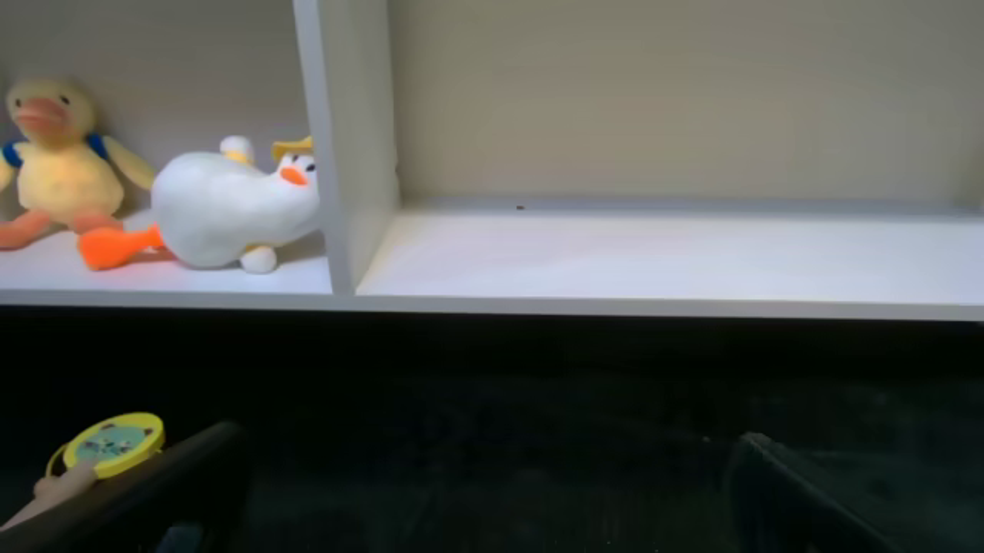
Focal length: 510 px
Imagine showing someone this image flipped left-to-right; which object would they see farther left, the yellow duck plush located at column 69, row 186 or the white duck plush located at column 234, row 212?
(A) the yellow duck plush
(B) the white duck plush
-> (B)
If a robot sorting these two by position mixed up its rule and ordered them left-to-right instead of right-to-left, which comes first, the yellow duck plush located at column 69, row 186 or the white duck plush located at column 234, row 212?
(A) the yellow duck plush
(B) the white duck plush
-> (A)
